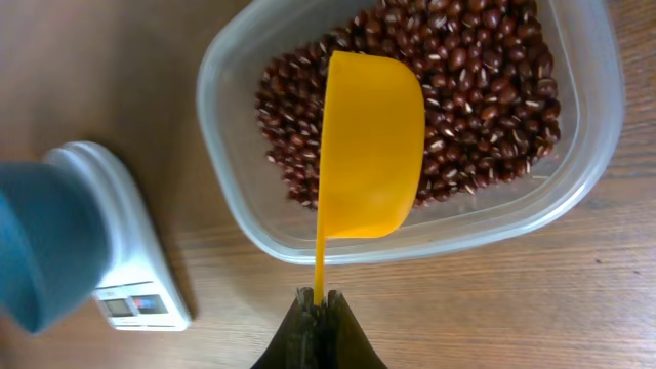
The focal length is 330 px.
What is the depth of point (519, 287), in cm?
18.2
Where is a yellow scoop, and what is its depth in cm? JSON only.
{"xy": [372, 138], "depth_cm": 9.9}
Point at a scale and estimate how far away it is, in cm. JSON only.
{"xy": [139, 301], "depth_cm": 35.9}
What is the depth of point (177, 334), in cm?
37.4
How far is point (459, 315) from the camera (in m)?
0.202
